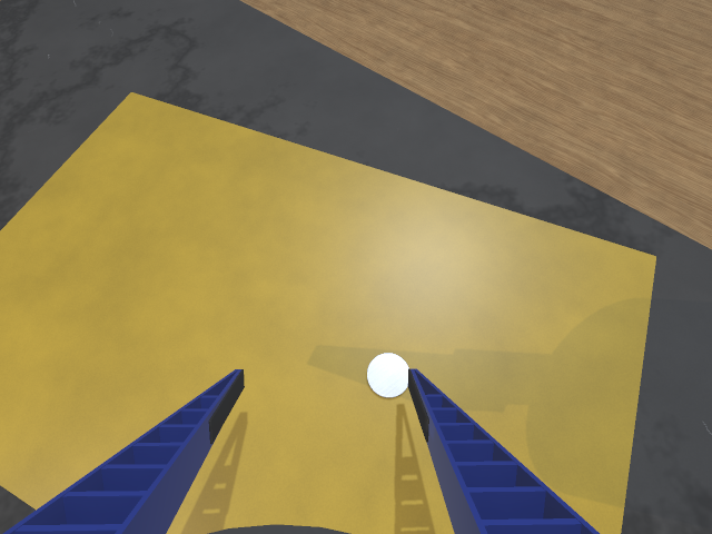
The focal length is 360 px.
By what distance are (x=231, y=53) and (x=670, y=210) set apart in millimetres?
1165

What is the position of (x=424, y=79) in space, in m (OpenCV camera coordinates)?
(0.236, -0.645, 1.237)

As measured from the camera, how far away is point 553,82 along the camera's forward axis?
119.6 centimetres

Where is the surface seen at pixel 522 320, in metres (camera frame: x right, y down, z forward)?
(0.095, 0.031, 0.205)

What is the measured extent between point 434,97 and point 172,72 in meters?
1.059

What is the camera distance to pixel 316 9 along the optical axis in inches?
56.55

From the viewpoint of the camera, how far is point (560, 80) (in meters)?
1.198

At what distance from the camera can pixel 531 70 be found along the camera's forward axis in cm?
122.5

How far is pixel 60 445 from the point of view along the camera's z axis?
0.192 m

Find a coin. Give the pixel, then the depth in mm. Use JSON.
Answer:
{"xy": [388, 375], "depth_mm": 195}

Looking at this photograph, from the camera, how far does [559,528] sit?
0.083m

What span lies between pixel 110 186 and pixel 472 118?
1126mm

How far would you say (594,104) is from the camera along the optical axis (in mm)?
1147

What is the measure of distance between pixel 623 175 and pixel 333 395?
1190 mm

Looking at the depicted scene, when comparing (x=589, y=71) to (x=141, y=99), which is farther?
(x=589, y=71)

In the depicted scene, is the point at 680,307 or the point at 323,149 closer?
the point at 680,307

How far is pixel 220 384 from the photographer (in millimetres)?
155

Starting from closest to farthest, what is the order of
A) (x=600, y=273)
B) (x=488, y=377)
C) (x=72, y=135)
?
(x=488, y=377) < (x=600, y=273) < (x=72, y=135)
